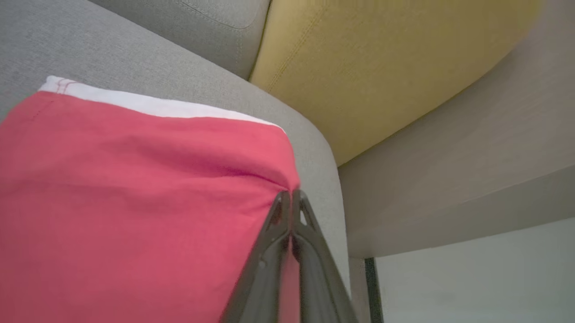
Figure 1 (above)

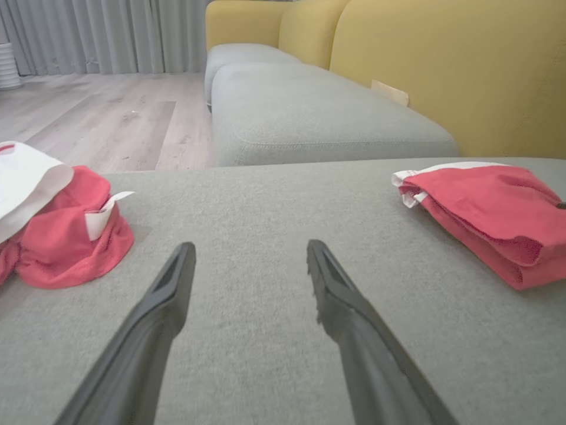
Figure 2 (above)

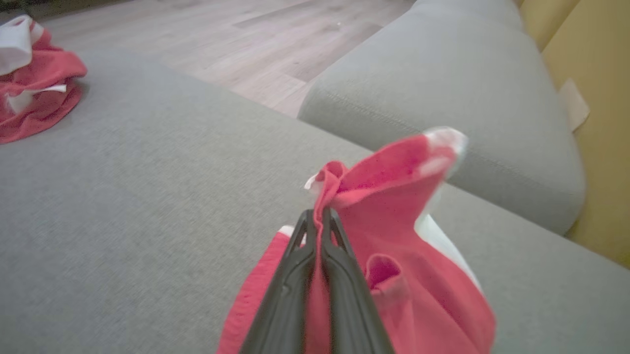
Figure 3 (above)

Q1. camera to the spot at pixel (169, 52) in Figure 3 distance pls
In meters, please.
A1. 1.175m.

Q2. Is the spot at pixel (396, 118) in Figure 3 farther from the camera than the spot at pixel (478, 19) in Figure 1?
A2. Yes.

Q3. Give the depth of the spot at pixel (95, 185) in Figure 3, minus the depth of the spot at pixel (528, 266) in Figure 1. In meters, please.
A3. -0.203m.

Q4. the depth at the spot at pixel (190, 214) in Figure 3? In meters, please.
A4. 0.200m.

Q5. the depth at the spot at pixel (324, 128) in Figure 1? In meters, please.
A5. 0.436m.

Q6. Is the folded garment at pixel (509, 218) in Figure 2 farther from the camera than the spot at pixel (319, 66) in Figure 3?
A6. No.

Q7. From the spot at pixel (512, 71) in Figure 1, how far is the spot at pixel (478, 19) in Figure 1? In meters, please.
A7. 0.126m.

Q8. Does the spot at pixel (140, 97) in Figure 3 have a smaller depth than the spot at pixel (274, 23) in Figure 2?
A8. Yes.

